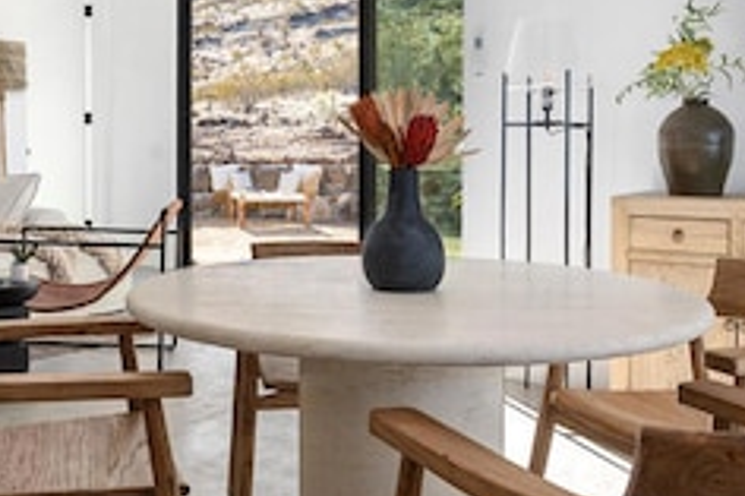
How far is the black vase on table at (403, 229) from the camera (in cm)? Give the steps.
Endpoints: (403, 166), (403, 293)
Physical size: about 23.4 cm
Apparent size = 293 - 166 = 127 px
Focal length: about 980 px
Depth = focal length * physical size / apparent size = 980 * 23.4 / 127 = 180.6 cm
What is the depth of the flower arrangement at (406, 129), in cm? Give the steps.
Endpoints: (340, 120), (464, 120)
Physical size: about 22.6 cm
Apparent size = 464 - 340 = 124 px
Depth = focal length * physical size / apparent size = 980 * 22.6 / 124 = 178.6 cm
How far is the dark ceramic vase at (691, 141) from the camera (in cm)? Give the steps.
Endpoints: (696, 97), (696, 197)
Physical size: about 33.2 cm
Apparent size = 197 - 97 = 100 px
Depth = focal length * physical size / apparent size = 980 * 33.2 / 100 = 325.4 cm
